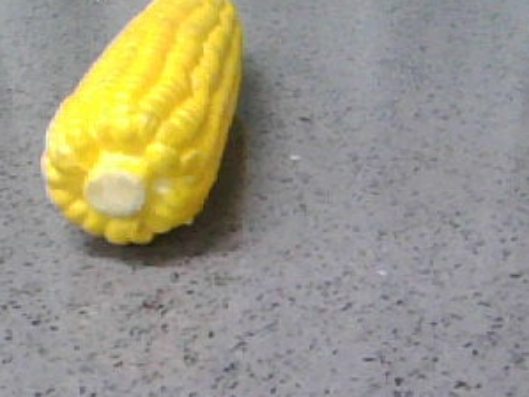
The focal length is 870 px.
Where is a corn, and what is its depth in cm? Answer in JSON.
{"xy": [151, 110], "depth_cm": 23.9}
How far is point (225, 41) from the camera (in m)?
0.312
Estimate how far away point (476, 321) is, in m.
0.234
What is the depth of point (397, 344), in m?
0.227
